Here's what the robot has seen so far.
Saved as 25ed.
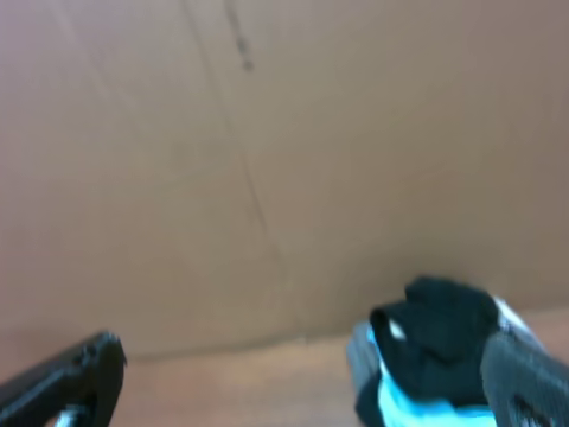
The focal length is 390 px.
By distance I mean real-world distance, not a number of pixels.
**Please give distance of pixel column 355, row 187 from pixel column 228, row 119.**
21.3cm

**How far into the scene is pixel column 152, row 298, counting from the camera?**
74.5cm

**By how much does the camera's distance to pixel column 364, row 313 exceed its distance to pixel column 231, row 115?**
22.3cm

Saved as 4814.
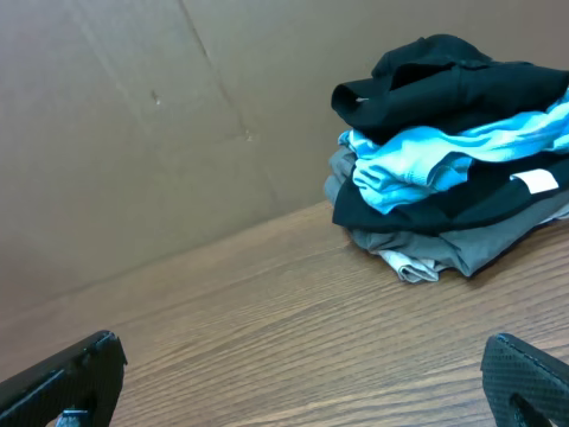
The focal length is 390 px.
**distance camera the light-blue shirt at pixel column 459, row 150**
33.8cm

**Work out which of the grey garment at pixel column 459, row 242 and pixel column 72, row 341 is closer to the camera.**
The grey garment at pixel column 459, row 242

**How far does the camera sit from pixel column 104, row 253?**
71.6cm

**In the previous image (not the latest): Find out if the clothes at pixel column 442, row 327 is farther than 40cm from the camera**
Yep

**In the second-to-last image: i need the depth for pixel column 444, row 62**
47.1cm

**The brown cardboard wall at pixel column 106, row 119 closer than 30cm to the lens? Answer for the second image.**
Nope

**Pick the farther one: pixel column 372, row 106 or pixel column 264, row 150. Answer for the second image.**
Pixel column 264, row 150

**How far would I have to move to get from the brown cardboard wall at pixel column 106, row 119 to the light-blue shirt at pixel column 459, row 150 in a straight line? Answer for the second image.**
51.8cm

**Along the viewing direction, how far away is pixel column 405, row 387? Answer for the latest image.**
28.4cm

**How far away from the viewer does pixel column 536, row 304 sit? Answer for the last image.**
29.5cm

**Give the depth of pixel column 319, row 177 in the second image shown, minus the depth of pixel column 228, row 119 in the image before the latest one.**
11.0cm

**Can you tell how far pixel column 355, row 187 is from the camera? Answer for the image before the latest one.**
58.7cm

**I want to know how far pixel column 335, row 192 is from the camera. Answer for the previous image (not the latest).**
59.6cm

